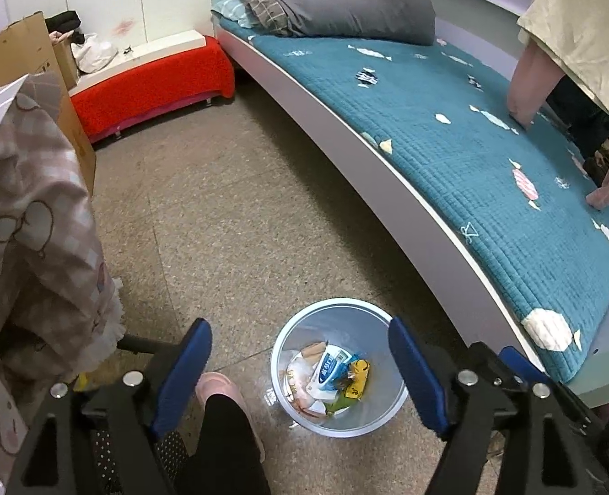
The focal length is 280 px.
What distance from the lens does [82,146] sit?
0.868 m

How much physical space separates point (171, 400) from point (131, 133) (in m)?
1.519

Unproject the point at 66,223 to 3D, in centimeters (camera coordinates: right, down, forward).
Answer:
(-17.2, -1.8, 14.8)

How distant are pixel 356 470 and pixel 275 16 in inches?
56.61

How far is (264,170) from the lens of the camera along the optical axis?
1.040 metres

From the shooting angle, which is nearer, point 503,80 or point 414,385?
point 414,385

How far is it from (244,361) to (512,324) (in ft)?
1.996

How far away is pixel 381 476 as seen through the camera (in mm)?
520

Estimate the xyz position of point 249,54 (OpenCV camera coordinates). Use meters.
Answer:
(-0.209, -0.747, 0.884)

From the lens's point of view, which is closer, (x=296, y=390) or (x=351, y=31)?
(x=296, y=390)

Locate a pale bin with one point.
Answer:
[338,427]

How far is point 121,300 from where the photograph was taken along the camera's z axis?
717mm

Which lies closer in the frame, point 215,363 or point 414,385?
point 414,385

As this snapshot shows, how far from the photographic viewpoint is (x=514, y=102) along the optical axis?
0.615 meters

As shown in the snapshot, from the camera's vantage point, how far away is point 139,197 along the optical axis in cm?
93.5

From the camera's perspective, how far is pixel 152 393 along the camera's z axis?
6.6 centimetres

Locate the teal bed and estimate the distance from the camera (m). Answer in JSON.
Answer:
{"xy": [457, 147], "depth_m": 0.515}

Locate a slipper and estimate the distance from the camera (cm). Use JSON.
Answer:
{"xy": [219, 388], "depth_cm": 57.5}

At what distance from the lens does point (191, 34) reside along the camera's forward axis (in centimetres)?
103.0

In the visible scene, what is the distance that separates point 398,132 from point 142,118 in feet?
3.964
